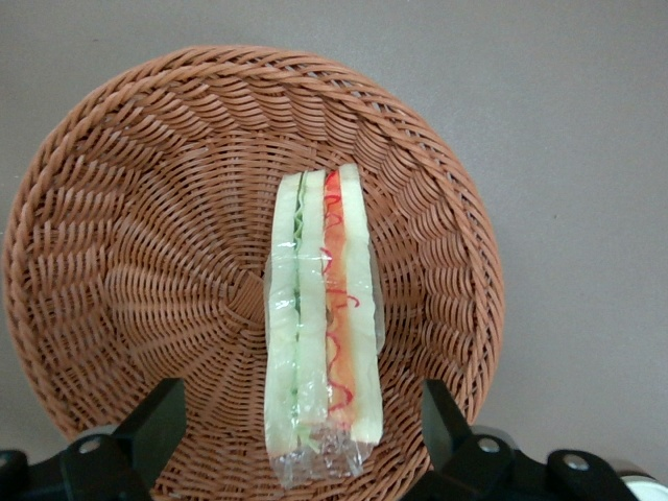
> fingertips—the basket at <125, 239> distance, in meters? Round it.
Approximately 0.18 m
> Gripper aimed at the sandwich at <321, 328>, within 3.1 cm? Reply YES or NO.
YES
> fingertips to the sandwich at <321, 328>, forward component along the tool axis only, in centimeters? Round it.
Approximately 2 cm
